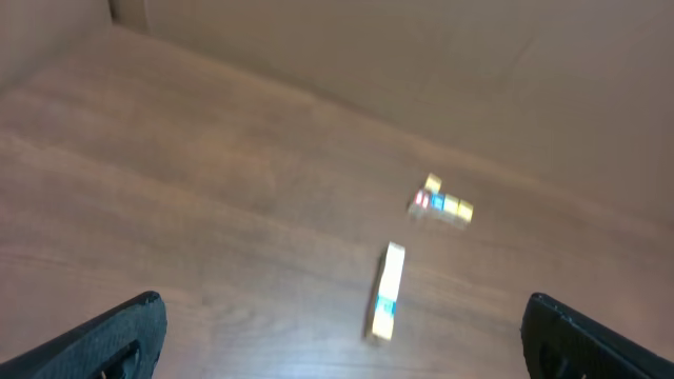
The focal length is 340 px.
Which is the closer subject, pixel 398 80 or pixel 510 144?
pixel 398 80

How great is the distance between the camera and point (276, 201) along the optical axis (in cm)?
60.5

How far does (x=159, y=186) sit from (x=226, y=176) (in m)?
0.11

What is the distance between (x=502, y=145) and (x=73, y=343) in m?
0.92

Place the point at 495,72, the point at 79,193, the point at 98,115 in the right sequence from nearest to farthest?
the point at 79,193 < the point at 98,115 < the point at 495,72

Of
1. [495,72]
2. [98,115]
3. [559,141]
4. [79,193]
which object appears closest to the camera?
[79,193]

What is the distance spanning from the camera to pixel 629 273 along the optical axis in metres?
0.77

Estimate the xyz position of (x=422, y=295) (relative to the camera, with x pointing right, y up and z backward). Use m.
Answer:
(0.143, -0.178, -0.579)

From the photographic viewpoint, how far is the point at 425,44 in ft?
2.28

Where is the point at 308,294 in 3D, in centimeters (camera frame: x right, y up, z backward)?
(-4.6, -15.9, -52.2)

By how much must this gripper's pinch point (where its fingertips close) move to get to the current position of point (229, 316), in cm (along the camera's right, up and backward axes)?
(-15.0, -14.0, -37.6)

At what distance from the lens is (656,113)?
71.6cm

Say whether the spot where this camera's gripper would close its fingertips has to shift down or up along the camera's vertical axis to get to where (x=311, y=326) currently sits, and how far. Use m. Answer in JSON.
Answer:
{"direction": "down", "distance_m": 0.164}

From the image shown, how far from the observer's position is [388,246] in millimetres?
617

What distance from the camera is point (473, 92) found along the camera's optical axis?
0.75m

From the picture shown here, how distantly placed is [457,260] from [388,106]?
391 millimetres

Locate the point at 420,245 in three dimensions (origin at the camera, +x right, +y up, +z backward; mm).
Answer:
(154, -104, -640)

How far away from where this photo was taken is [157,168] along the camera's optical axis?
1.882 feet

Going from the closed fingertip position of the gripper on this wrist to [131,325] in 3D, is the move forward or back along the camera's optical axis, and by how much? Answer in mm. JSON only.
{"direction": "back", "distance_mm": 17}

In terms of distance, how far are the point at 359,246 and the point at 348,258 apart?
0.03m

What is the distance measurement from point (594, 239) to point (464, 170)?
347 millimetres

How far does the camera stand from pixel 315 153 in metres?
0.70

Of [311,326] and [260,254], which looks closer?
[311,326]

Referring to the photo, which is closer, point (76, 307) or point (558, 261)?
point (76, 307)

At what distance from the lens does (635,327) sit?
67.5cm

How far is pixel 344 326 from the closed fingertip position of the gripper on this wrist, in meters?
0.45

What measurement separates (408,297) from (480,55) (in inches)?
19.65
